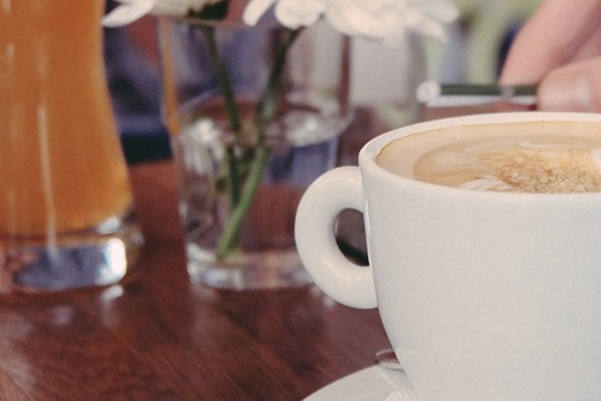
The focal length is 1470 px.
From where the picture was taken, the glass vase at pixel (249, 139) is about 20 inches away.
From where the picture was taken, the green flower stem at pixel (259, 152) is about 19 inches away.
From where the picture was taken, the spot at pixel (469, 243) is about 14 inches away.
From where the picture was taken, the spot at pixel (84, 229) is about 20 inches away.
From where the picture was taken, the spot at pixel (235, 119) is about 20 inches away.
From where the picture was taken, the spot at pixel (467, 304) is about 14 inches away.
